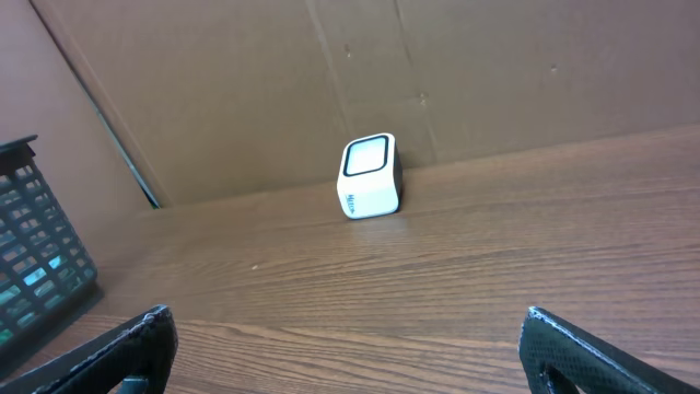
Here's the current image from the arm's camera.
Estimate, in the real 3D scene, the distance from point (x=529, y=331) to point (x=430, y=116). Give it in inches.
21.6 inches
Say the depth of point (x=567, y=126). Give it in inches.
20.8 inches
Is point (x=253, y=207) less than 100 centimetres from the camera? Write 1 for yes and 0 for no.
1
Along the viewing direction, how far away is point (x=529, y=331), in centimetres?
9.0 centimetres
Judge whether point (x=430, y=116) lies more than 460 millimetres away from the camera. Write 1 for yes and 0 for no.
1
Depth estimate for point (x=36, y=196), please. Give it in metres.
0.528 metres
